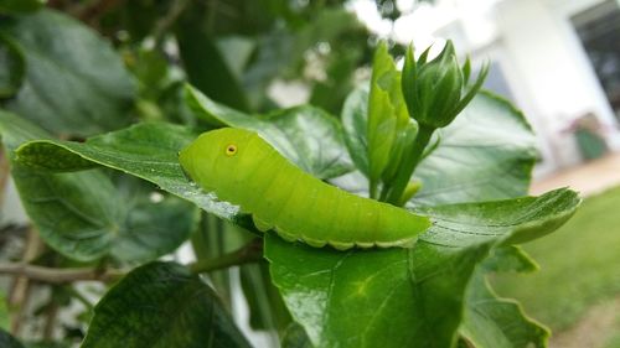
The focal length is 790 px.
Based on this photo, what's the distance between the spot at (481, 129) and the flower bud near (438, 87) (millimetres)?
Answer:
66
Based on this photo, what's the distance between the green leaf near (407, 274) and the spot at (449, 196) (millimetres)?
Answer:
66
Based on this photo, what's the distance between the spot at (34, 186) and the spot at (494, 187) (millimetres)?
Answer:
112
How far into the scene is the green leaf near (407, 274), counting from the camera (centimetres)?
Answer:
13.1
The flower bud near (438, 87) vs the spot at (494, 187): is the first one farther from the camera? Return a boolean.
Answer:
false
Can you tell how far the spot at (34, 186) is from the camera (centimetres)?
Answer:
19.0
